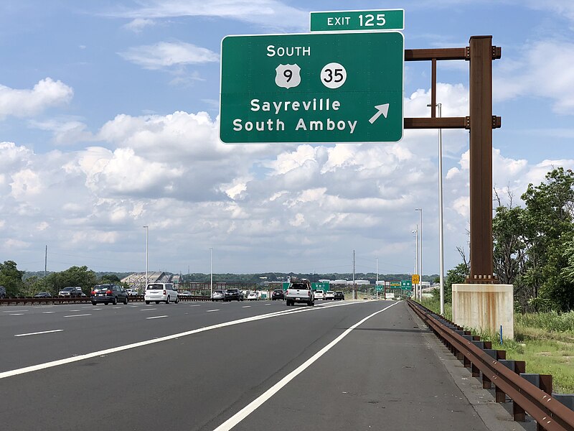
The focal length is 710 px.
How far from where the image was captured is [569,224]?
186ft

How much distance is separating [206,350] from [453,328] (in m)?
6.38

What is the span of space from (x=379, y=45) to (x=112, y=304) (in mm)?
41525

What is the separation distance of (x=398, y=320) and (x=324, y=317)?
3.89 meters

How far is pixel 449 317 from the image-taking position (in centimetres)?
3981

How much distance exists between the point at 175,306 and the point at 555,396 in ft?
146

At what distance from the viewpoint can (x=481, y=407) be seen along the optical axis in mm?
10094

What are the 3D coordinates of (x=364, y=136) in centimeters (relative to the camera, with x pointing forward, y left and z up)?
(2286, -250, 252)

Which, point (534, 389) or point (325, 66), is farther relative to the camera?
point (325, 66)

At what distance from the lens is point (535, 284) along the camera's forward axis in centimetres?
5469

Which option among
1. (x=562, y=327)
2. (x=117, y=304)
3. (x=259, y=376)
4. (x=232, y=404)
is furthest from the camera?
(x=117, y=304)

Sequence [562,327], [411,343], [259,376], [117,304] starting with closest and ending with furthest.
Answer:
[259,376] → [411,343] → [562,327] → [117,304]

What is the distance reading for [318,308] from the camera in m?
53.4

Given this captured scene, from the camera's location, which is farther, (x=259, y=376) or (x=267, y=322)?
(x=267, y=322)

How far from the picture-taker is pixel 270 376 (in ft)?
43.2

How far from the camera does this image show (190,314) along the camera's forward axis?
115ft

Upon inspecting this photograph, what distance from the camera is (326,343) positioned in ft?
67.8

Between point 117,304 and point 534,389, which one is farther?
point 117,304

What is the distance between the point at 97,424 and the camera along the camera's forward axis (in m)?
8.45

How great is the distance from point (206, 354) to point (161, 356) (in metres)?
1.17

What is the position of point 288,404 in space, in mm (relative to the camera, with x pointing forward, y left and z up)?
(10133, -25, -2686)

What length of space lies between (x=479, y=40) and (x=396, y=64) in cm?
281

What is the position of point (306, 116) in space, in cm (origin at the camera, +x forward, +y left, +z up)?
(2312, -62, 322)
